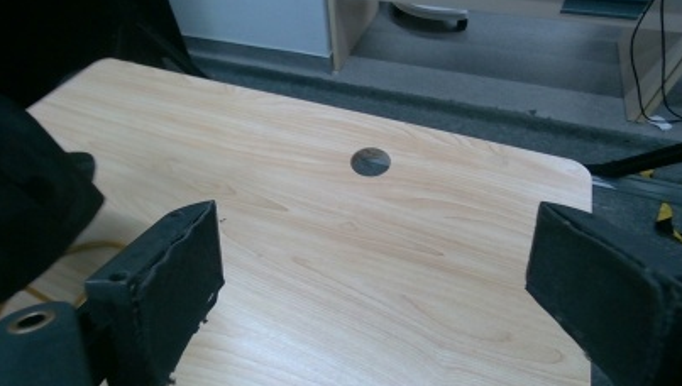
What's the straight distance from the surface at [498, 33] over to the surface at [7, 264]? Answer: About 1.974m apart.
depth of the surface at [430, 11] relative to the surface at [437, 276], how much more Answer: The surface at [430, 11] is 1.363m farther back.
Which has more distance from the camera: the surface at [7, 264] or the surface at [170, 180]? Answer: the surface at [170, 180]
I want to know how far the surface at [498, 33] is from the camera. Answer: Estimated at 1.748m.
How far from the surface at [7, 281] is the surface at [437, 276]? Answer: About 0.329m apart.
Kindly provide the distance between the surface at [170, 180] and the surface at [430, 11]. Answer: 1.645m
